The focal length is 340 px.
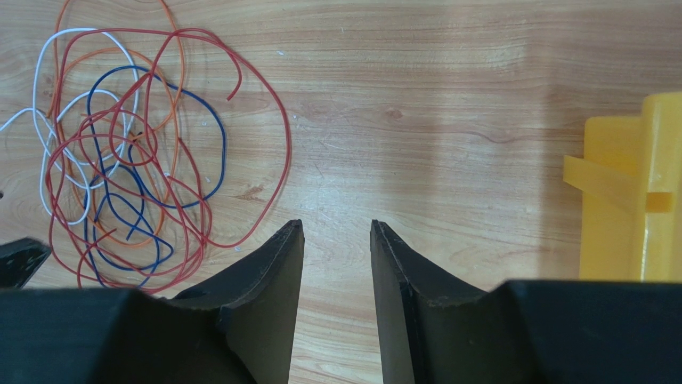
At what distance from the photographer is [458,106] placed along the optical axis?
19.4 cm

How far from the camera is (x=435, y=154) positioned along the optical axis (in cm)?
20.3

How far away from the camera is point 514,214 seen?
0.198 metres

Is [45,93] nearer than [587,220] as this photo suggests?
No

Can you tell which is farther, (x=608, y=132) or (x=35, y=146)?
(x=35, y=146)

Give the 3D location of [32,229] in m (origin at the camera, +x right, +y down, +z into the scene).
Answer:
(-0.279, 0.035, 0.312)

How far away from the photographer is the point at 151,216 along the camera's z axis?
27.1cm

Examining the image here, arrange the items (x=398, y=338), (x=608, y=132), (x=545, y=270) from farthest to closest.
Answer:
(x=545, y=270), (x=608, y=132), (x=398, y=338)

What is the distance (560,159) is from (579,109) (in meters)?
0.027

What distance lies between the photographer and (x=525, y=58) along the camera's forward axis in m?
0.181

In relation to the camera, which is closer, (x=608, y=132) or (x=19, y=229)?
(x=608, y=132)

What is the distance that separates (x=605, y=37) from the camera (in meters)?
0.169

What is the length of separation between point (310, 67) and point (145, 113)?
0.438 ft

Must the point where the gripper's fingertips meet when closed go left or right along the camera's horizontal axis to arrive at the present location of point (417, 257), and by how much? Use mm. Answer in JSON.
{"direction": "right", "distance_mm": 25}

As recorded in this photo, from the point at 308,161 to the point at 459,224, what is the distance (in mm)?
102

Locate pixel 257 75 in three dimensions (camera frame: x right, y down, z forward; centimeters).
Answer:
(-5.1, -7.5, 22.3)

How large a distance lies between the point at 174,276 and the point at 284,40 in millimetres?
202

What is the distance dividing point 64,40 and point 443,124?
0.940 ft

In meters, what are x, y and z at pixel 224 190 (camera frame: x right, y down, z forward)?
(-0.081, 0.000, 0.248)

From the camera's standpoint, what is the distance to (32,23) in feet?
0.867

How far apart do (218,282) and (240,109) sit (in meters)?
0.171

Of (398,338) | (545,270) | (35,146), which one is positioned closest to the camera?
(398,338)

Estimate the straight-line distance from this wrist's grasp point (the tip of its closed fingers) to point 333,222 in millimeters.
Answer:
80

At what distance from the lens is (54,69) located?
10.55 inches

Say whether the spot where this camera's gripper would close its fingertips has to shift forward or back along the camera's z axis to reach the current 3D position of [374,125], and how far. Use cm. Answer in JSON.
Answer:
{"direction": "forward", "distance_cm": 6.0}

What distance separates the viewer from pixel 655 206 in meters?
0.111

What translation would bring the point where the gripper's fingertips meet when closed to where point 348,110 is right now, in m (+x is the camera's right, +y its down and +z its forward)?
(0.008, -0.066, 0.062)
